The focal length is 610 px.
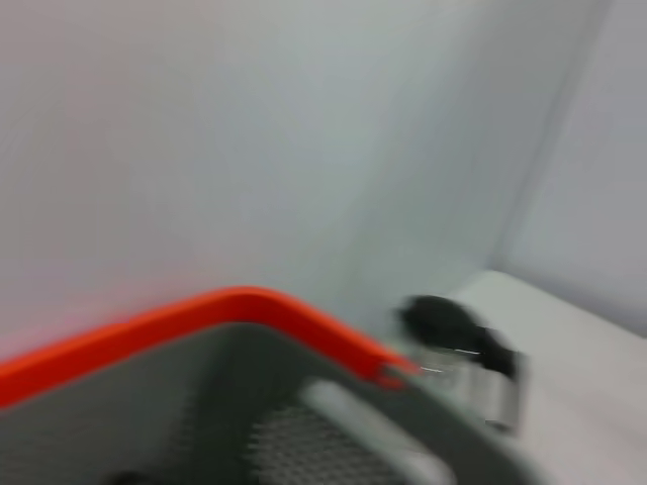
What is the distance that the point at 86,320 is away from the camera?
349mm

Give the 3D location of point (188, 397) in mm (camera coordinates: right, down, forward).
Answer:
(-86, 102, 418)

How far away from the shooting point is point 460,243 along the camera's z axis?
0.778 metres

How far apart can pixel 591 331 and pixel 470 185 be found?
268 millimetres

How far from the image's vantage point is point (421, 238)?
67.3cm

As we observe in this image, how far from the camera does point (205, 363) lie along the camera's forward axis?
415 millimetres

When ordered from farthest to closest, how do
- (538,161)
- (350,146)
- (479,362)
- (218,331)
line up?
(538,161) → (479,362) → (350,146) → (218,331)

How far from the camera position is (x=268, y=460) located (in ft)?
1.469

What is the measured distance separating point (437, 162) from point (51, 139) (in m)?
0.410

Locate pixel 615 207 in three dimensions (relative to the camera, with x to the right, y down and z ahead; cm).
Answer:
(39.1, -5.1, 81.5)

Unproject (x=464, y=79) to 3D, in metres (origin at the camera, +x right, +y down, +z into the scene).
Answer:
(0.136, -0.154, 0.572)

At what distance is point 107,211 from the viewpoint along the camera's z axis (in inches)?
12.79

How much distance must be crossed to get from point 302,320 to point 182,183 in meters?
0.119

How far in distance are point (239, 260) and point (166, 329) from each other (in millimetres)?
77

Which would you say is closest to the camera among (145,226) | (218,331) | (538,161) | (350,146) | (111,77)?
(111,77)

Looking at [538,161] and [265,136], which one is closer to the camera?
[265,136]

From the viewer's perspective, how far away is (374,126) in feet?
1.602

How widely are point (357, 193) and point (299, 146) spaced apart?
0.107 metres

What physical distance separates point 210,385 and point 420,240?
327mm

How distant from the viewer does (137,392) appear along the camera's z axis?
382mm

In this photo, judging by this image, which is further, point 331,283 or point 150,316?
point 331,283

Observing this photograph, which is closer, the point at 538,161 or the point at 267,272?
the point at 267,272

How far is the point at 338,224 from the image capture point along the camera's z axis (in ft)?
1.703
